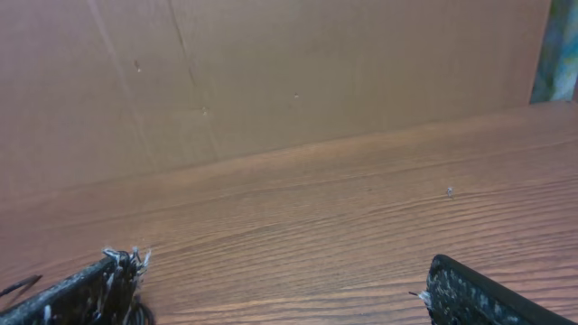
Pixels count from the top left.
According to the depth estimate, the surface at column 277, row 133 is 24 inches from the camera.
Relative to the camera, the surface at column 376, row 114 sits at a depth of 24 inches.
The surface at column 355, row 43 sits 22 inches from the camera.
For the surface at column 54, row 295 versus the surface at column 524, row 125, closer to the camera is the surface at column 54, row 295.
